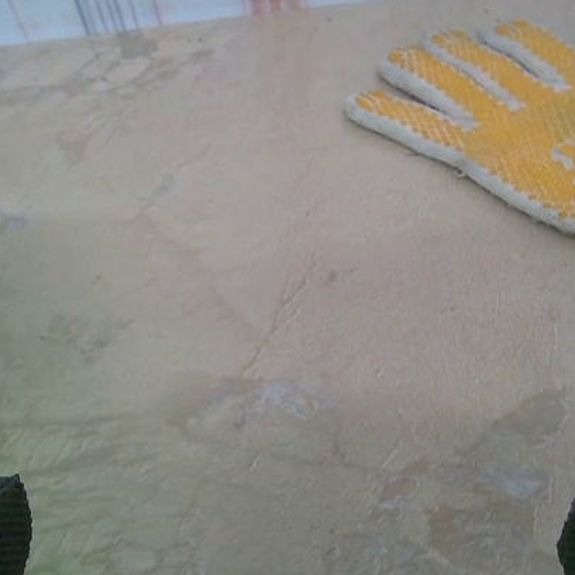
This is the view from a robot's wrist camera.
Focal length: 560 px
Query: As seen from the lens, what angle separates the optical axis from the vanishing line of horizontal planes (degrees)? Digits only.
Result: 47
